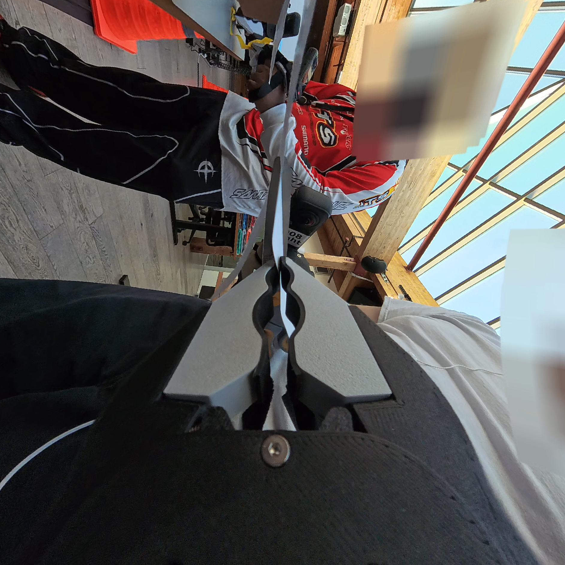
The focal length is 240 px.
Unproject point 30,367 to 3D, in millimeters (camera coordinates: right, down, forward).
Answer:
(-289, 97, 276)

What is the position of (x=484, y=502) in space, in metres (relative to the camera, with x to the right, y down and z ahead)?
(0.039, 0.042, 0.046)

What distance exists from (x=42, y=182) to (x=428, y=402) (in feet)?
4.842

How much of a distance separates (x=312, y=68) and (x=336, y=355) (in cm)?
99.4

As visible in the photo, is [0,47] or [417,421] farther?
[0,47]

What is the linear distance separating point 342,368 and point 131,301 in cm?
38.2

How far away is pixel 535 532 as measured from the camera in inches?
7.81

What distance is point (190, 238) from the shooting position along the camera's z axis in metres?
3.414

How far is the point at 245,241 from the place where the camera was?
3.138m

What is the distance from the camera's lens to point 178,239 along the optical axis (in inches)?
124.64

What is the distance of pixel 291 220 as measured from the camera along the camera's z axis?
273 mm

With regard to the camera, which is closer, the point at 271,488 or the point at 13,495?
the point at 271,488

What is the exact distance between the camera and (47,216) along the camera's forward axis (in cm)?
105.1

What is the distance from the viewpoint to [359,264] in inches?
170.57

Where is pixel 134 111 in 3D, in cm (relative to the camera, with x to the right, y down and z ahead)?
(-46.3, -53.4, 75.3)

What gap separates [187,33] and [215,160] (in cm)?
111.5

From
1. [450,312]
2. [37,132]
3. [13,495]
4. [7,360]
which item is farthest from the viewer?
[37,132]

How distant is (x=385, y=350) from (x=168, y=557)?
68mm

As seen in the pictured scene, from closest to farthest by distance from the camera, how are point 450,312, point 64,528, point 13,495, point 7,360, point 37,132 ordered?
point 64,528 < point 13,495 < point 7,360 < point 450,312 < point 37,132

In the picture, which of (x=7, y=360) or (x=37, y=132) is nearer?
(x=7, y=360)

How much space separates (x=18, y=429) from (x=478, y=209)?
5938mm

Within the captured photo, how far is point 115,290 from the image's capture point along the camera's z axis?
401 mm

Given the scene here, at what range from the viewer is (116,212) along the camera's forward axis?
1606 mm
